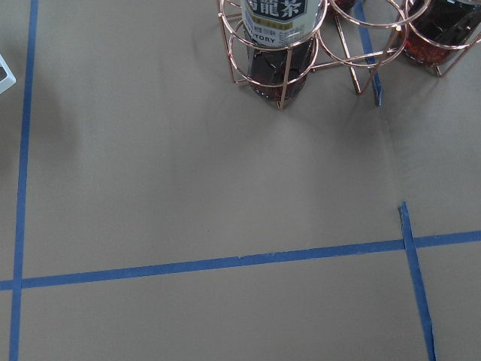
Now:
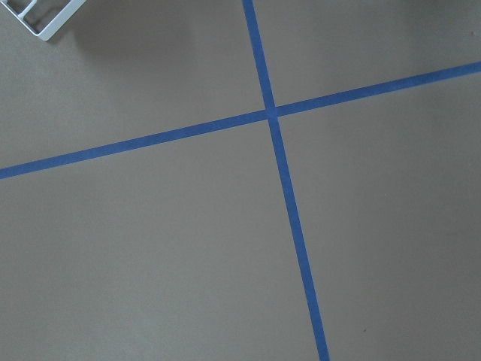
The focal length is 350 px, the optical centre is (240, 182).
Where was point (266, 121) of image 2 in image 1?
[10, 291]
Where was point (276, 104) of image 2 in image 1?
[23, 276]
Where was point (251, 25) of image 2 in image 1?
[20, 202]
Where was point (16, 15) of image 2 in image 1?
out of view
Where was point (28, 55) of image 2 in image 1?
out of view
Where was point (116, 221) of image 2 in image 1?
out of view
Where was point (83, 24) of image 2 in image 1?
out of view
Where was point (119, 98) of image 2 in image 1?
out of view
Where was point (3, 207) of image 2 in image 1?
out of view
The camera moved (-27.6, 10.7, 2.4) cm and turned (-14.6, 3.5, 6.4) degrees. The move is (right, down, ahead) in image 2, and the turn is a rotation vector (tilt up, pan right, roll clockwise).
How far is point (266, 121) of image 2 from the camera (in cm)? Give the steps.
Match in image 1: (10, 291)
Lens distortion: small
Corrected for the turn = (10, 291) rotated by (14.6, -3.5, -6.4) degrees = (1, 226)
Shift in x = 1 − 266 = -265 px
Pixels from centre = 1 − 240 = -239 px
Depth = (focal length × move right − pixels from centre × move ahead) / shift = (350 × (-27.6) − (-239) × 2.4) / (-265) = (-9660 − (-573.6)) / (-265) = -9086.4 / (-265) = 34.3 cm
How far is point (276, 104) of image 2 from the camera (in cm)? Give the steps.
Match in image 1: (23, 276)
Lens distortion: small
Corrected for the turn = (23, 276) rotated by (14.6, -3.5, -6.4) degrees = (10, 211)
Shift in x = 10 − 276 = -266 px
Pixels from centre = 10 − 240 = -230 px
Depth = (focal length × move right − pixels from centre × move ahead) / shift = (350 × (-27.6) − (-230) × 2.4) / (-266) = (-9660 − (-552)) / (-266) = -9108 / (-266) = 34.2 cm
